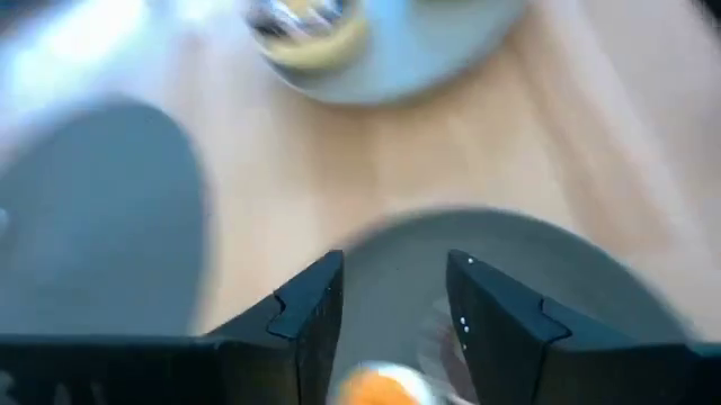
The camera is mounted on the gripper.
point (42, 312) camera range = 29.9 cm
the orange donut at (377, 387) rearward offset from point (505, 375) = 9.6 cm
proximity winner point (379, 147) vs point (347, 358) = Point (347, 358)
